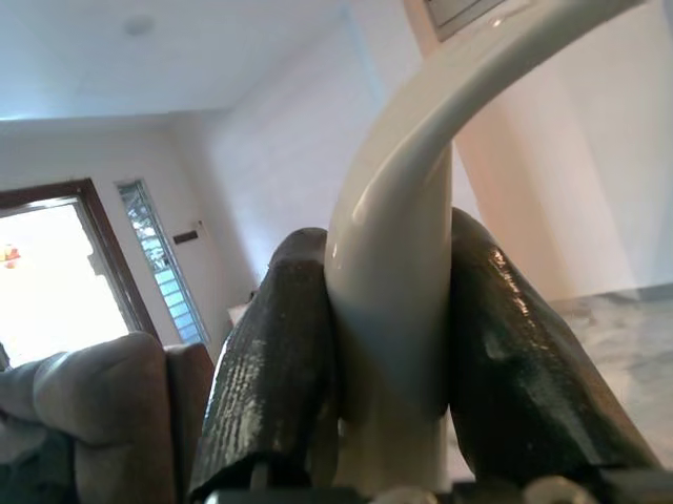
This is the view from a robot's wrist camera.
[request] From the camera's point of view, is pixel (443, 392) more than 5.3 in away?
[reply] No
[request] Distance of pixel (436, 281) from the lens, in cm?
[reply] 6.2
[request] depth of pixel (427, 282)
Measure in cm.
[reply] 6.2
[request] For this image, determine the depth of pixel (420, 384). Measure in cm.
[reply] 6.9
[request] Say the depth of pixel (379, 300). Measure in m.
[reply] 0.065
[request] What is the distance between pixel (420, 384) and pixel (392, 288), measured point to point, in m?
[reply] 0.018
